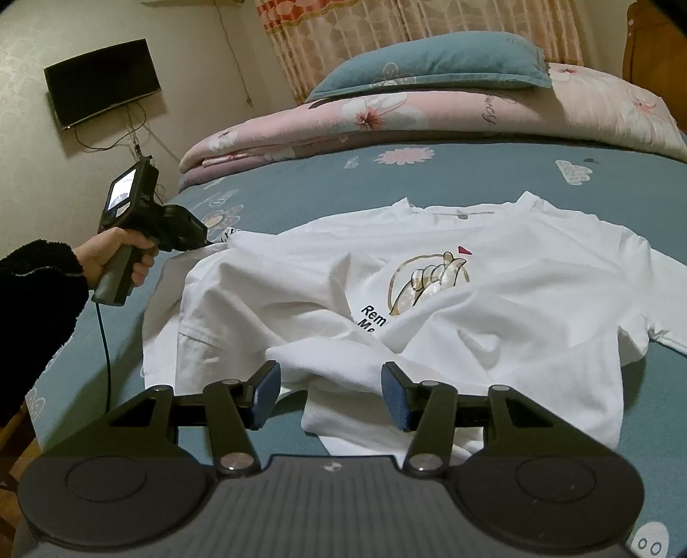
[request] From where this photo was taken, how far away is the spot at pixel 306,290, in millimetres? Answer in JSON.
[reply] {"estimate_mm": 243}
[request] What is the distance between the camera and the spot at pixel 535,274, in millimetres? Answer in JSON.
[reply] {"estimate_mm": 238}
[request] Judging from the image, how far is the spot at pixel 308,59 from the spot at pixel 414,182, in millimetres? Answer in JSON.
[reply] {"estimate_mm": 2340}
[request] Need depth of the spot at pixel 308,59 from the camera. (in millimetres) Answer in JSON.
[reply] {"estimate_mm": 2082}
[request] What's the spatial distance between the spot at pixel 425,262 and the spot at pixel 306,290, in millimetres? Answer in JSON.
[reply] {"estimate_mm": 128}
